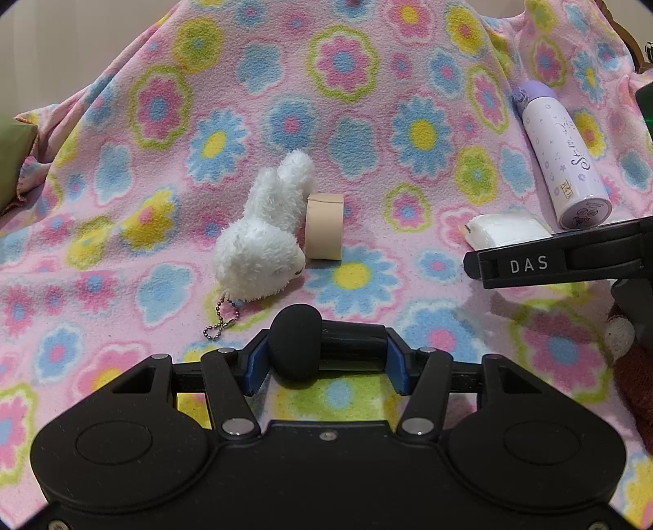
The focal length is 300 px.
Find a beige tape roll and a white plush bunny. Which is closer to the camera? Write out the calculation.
Beige tape roll: at (325, 232), depth ≈ 20.1 cm
White plush bunny: at (261, 249), depth ≈ 16.4 cm
Comparison: 16.4 < 20.1
Answer: white plush bunny
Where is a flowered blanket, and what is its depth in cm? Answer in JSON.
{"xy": [416, 135], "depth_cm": 25.5}
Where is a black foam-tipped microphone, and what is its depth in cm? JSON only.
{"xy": [296, 347], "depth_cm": 12.7}
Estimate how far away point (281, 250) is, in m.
0.17
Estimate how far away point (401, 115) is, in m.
0.25
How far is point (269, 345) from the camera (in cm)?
12.8
